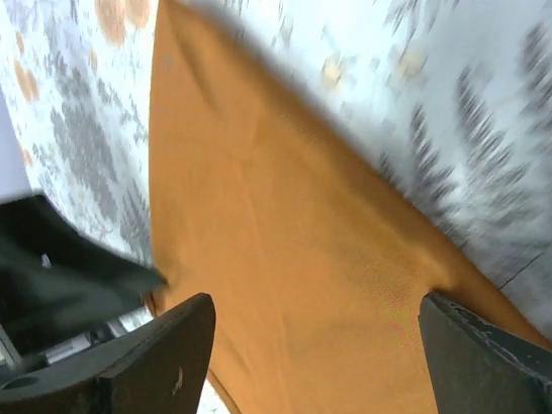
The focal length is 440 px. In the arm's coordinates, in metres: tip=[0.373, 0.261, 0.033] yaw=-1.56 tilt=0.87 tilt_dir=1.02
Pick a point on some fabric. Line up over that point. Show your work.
Fabric: at (289, 236)
Going straight down, the gripper lands at: (368, 273)
Gap right in the image ≈ -0.045 m
Gap up in the image ≈ 0.000 m
Image right, in the arm's axes = (cos(yaw), sin(yaw)) = (cos(-1.56), sin(-1.56)) = (0.011, -1.000)
Image up, in the arm's axes = (-sin(yaw), cos(yaw)) = (1.000, 0.011)
Move = gap right × image right + gap up × image up = -0.045 × (0.011, -1.000) + 0.000 × (1.000, 0.011) = (0.000, 0.045) m
New position = tip + move = (0.373, 0.261) + (0.000, 0.045) = (0.373, 0.306) m
Length of the move = √(0.000² + 0.045²) = 0.045 m
Already lined up (within 0.02 m)? 0.045 ≥ 0.02, so no
